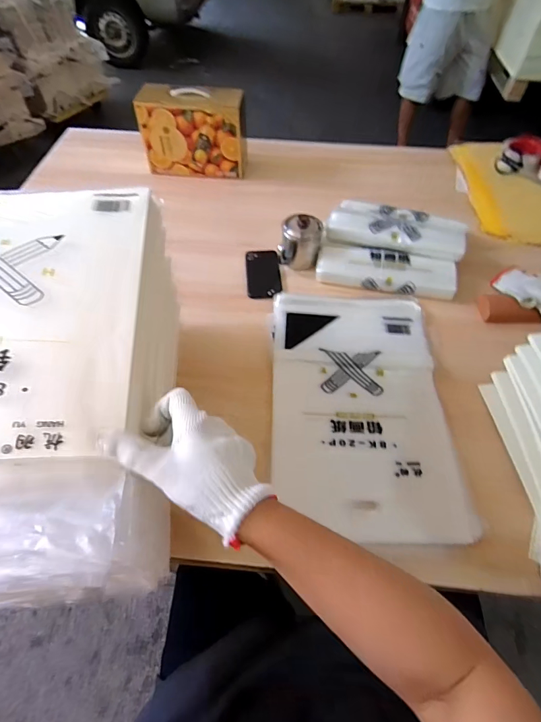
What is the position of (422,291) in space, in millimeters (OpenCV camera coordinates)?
(313, -143, 815)

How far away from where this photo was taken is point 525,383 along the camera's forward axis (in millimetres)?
625

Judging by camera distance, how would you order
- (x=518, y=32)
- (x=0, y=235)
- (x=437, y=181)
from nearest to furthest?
(x=0, y=235), (x=437, y=181), (x=518, y=32)

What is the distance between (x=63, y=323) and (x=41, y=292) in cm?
4.6

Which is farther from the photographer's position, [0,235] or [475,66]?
[475,66]

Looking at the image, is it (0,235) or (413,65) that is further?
(413,65)

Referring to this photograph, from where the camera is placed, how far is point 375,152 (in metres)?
1.17

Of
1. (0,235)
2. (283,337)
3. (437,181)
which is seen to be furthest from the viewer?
(437,181)

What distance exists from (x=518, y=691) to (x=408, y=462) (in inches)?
14.67

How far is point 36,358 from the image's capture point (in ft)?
1.15

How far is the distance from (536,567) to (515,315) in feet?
1.47

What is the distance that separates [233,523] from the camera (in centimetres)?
29.6

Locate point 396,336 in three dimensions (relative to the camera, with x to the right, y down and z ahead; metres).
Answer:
(0.247, -0.048, 0.776)

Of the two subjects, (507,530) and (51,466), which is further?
(507,530)

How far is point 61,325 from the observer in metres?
0.38

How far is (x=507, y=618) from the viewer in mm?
1190

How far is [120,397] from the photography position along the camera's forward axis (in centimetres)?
35.2

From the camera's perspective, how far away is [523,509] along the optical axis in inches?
23.73

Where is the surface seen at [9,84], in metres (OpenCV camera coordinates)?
(-1.370, -1.449, 2.081)

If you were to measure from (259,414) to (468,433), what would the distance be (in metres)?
0.37

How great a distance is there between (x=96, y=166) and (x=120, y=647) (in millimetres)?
1348

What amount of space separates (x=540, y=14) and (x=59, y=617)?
274.4cm

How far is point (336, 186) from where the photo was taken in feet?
3.69
